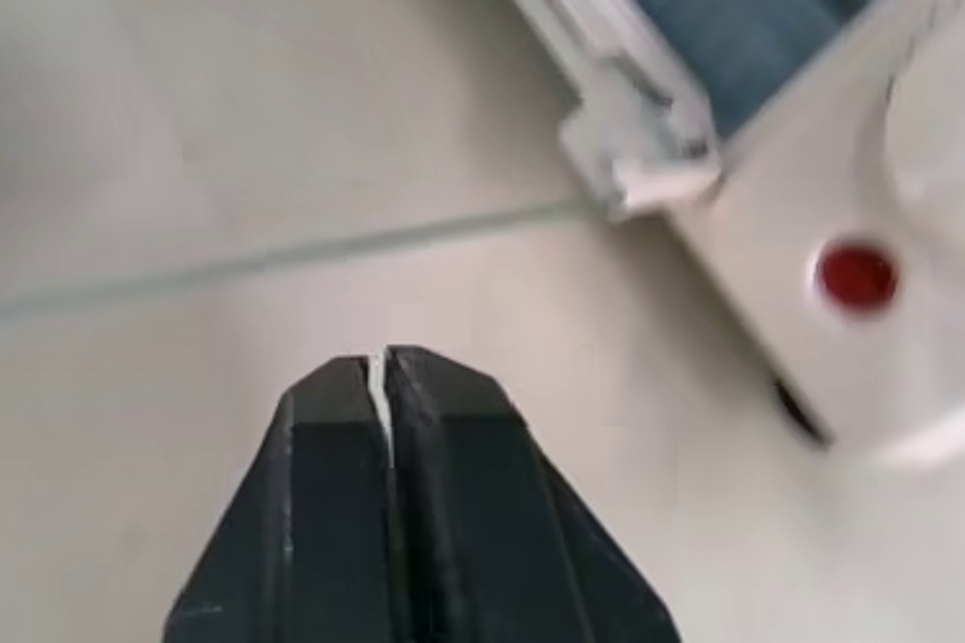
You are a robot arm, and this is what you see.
open gripper how much for the red button? Roughly is fine.
13 millimetres
Say the depth of the red button.
(A) 174 millimetres
(B) 104 millimetres
(A) 174 millimetres
